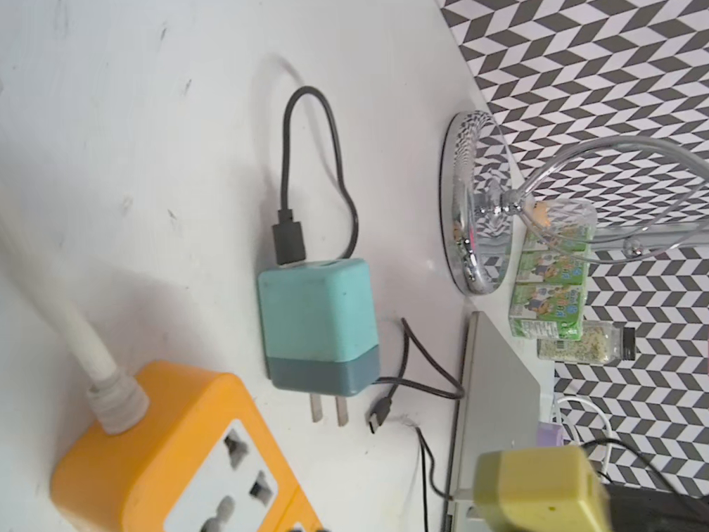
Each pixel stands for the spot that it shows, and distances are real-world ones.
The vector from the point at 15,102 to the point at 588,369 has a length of 954 mm.
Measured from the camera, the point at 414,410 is 340 mm away.
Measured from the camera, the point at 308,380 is 192 mm away.
